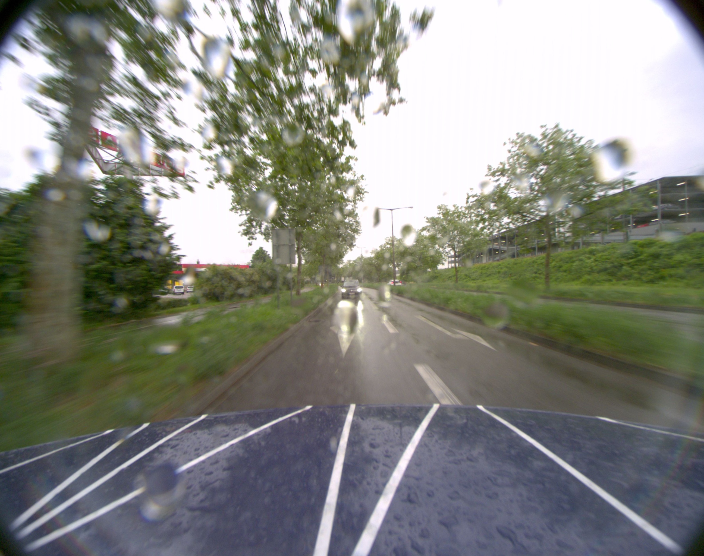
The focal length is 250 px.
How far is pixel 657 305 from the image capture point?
403 inches

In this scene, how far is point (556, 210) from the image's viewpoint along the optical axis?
2000 centimetres

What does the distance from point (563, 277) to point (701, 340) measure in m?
36.6

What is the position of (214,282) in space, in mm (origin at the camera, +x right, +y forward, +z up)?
(-11039, 19612, -141)

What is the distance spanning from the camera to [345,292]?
70.7 feet

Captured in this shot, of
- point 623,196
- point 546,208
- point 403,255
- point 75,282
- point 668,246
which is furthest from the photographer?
point 403,255

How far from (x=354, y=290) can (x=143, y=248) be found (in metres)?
14.3

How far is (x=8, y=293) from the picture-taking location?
756 cm

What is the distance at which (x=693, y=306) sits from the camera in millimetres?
9544

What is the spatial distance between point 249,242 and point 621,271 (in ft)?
123

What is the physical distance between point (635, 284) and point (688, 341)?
26.8 m

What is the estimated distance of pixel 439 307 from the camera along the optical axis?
12.3 meters

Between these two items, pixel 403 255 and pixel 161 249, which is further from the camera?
pixel 403 255

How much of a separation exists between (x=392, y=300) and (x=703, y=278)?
24.6 meters

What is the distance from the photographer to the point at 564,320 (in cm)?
590

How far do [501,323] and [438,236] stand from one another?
2611cm

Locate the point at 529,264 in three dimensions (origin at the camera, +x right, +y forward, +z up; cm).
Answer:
(3222, 4532, 298)

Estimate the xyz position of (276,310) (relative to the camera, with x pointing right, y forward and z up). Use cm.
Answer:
(-387, 1239, -150)

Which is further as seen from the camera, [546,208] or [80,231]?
[546,208]

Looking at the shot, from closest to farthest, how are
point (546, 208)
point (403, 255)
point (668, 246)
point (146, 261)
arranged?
point (146, 261)
point (546, 208)
point (668, 246)
point (403, 255)

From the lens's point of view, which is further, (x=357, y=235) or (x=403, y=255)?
(x=403, y=255)

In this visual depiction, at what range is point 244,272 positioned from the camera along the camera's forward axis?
25.3 metres

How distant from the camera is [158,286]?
1170cm
